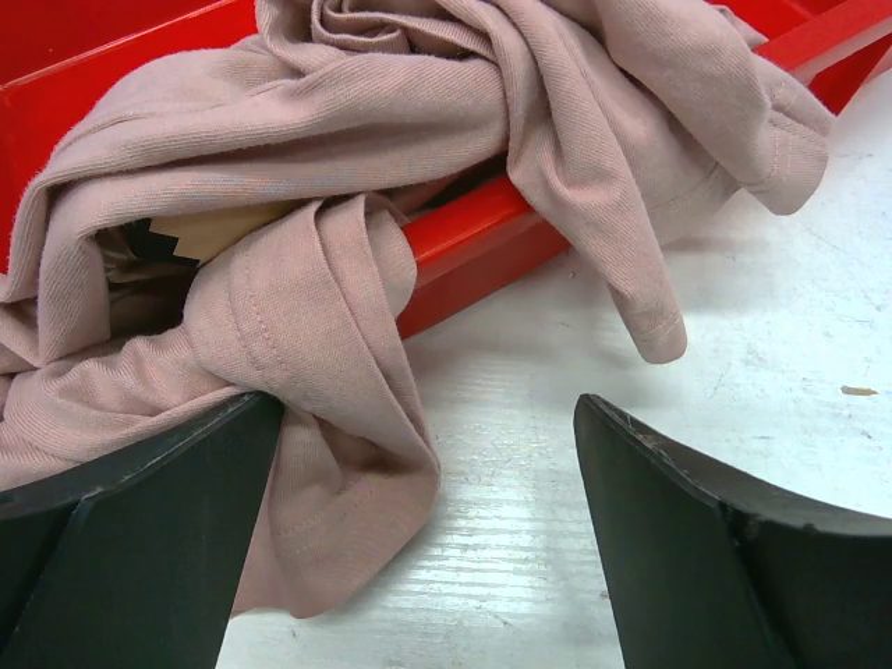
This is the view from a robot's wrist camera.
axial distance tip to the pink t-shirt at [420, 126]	1.6 inches
